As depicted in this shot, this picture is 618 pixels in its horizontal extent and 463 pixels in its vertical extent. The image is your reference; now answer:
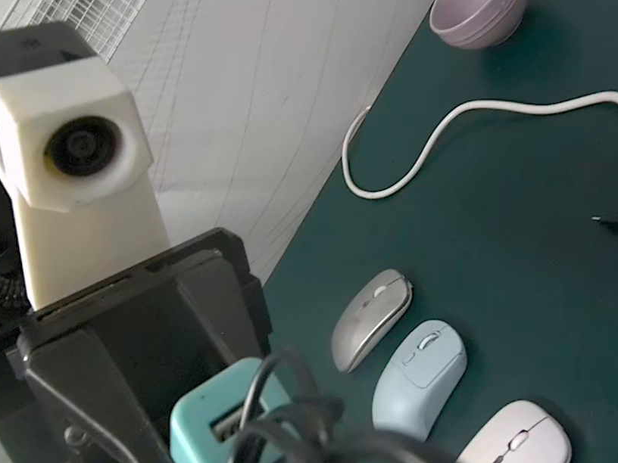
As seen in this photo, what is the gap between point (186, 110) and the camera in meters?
0.702

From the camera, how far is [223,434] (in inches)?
4.84

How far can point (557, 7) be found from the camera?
0.543 metres

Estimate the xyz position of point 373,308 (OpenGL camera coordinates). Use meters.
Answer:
(0.066, -0.071, -0.503)

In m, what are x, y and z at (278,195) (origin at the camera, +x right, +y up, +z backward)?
(-0.044, 0.051, -0.780)

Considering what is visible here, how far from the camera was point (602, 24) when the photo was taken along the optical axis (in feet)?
1.569

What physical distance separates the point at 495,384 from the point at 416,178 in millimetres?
268

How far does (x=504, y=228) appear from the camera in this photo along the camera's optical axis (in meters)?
0.451

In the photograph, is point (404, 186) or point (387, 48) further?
point (387, 48)

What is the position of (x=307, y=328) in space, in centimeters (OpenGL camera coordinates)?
(0.1, -11.0, -61.8)

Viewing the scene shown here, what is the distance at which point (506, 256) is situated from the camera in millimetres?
435

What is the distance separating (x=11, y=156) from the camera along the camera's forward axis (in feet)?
0.451

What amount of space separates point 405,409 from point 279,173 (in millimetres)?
448

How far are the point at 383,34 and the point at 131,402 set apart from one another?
72.9cm

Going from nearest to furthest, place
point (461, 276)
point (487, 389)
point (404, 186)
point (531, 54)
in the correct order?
point (487, 389) < point (461, 276) < point (531, 54) < point (404, 186)

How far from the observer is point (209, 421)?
0.124 metres

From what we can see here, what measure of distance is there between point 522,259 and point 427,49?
0.399 metres

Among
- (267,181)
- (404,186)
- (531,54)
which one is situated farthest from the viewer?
(267,181)

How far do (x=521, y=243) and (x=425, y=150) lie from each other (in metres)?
0.197

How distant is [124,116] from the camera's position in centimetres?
14.5

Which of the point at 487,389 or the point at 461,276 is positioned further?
the point at 461,276

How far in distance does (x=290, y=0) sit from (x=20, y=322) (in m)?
0.641

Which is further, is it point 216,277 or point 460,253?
point 460,253
